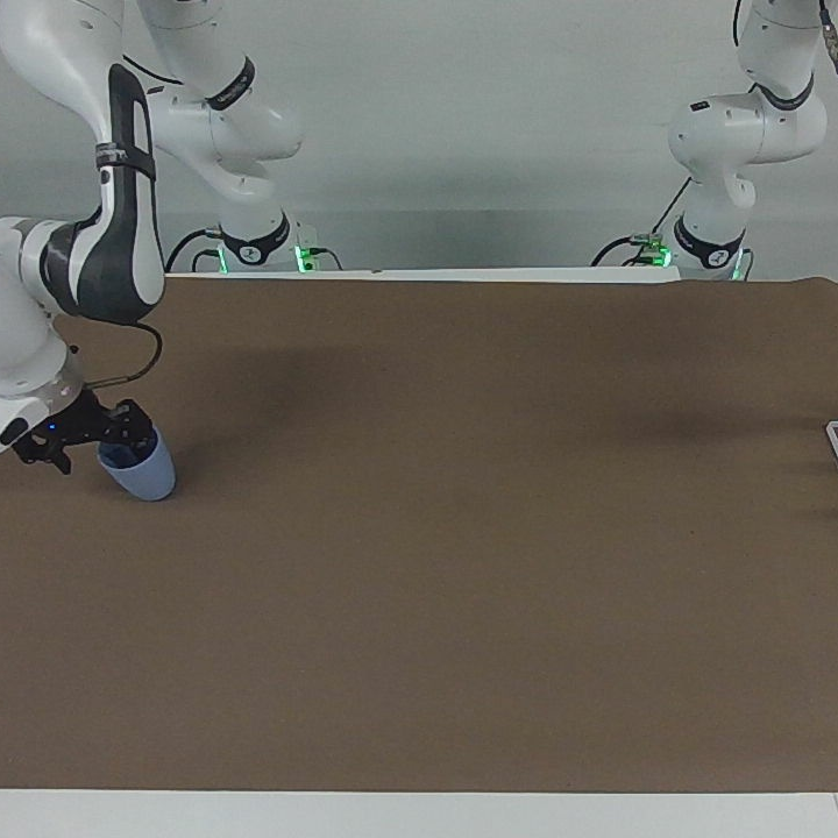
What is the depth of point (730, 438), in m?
1.053
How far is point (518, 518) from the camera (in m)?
0.977
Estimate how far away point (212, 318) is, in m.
1.181
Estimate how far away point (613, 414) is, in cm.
108.1
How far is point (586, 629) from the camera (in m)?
0.891
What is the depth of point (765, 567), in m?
0.938
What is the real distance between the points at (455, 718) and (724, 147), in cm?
91.4
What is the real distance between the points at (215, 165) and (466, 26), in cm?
67.2
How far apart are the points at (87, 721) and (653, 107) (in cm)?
161.3
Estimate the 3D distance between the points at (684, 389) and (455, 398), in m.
0.357
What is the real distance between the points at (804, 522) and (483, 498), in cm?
43.9
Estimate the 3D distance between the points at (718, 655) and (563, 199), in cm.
131.5
